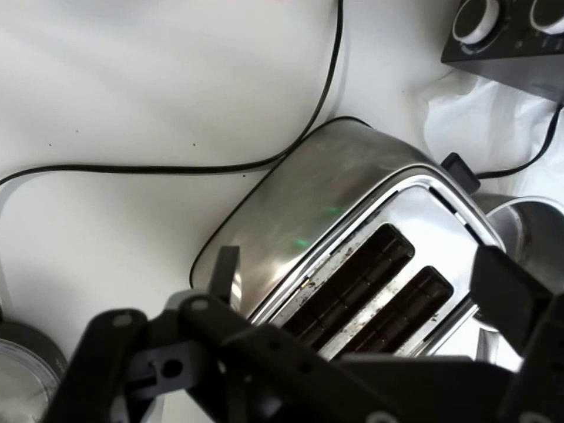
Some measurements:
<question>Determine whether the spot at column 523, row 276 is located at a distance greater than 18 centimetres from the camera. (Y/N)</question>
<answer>N</answer>
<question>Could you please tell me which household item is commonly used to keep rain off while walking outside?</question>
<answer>An umbrella</answer>
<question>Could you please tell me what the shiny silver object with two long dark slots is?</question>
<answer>A toaster</answer>
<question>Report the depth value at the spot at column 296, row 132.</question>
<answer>45.7 centimetres</answer>
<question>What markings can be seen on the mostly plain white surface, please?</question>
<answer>A few small dark specks</answer>
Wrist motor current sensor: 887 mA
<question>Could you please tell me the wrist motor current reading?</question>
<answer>887 mA</answer>
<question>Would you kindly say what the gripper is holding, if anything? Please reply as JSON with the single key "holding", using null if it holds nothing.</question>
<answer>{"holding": null}</answer>
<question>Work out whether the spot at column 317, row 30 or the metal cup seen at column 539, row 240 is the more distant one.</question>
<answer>The metal cup seen at column 539, row 240</answer>
